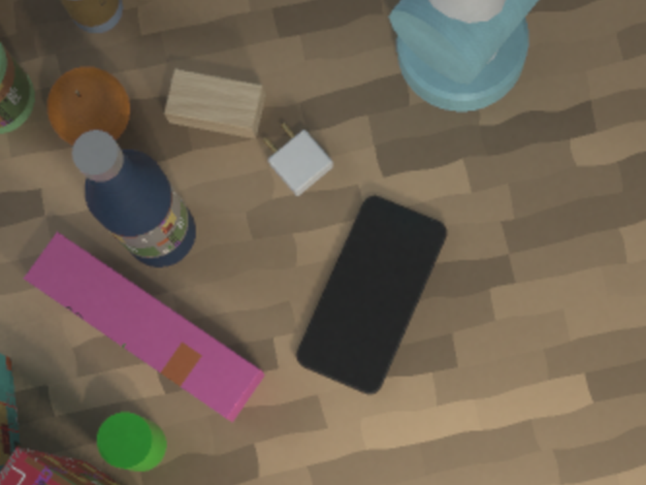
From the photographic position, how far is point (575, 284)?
1.049 metres

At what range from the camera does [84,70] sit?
3.468 ft

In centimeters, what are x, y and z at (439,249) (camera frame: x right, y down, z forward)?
(9.5, 0.6, 105.4)

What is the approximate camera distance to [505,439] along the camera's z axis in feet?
3.363

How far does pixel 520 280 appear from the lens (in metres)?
1.052

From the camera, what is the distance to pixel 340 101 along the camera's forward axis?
109.4 centimetres

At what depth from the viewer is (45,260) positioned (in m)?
1.042

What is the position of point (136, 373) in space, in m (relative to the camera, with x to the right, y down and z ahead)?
(-0.152, 0.107, 1.055)

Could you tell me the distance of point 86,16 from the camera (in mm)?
1084

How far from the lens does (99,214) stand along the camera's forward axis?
931 mm

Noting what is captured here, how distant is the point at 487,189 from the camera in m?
1.070

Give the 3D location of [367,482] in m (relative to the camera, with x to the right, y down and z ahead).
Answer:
(0.036, 0.191, 1.024)
